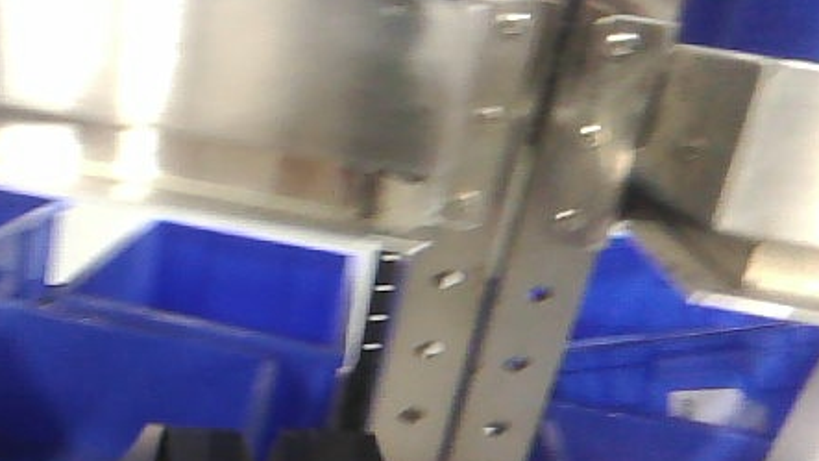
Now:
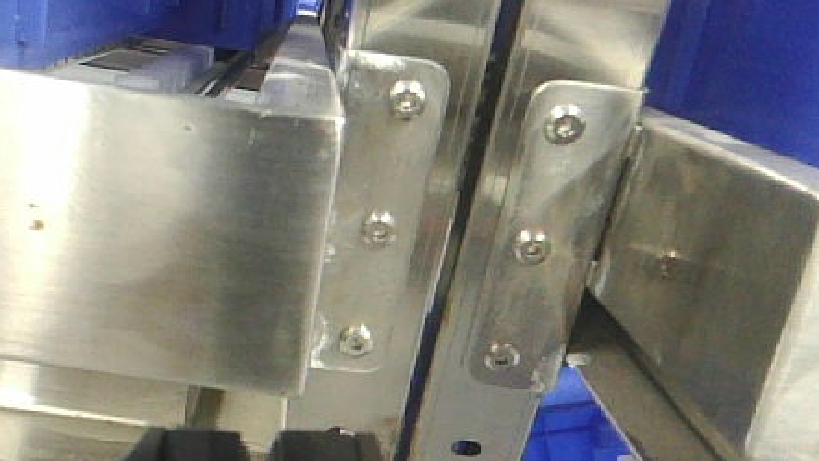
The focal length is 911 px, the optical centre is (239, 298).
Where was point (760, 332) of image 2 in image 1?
[731, 155]
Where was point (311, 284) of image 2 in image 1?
[453, 110]
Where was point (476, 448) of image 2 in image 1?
[544, 295]
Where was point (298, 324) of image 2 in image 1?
[444, 133]
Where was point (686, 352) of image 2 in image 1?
[692, 188]
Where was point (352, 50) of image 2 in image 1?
out of view
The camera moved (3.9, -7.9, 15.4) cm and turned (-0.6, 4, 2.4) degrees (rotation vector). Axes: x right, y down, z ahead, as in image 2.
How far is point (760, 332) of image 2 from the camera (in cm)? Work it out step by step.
Match in image 1: (731, 155)
Lens distortion: small
Without the rotation = (731, 155) rotated by (0.6, -4, -2.4) degrees = (646, 132)
Parallax in y = 132 − 332 = -200 px
Pixels from centre = 132 − 298 = -166 px
Depth = (focal length × move down − pixels from centre × move ahead) ÷ parallax = (911 × (-7.9) − (-166) × 15.4) ÷ (-200) = (-7196.9 − (-2556.4)) ÷ (-200) = -4640.5 ÷ (-200) = 23.2 cm
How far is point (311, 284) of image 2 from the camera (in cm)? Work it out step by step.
Match in image 1: (453, 110)
Lens distortion: small
Without the rotation = (453, 110) rotated by (0.6, -4, -2.4) degrees = (379, 95)
Parallax in y = 95 − 284 = -189 px
Pixels from centre = 95 − 298 = -203 px
Depth = (focal length × move down − pixels from centre × move ahead) ÷ parallax = (911 × (-7.9) − (-203) × 15.4) ÷ (-189) = (-7196.9 − (-3126.2)) ÷ (-189) = -4070.7 ÷ (-189) = 21.5 cm
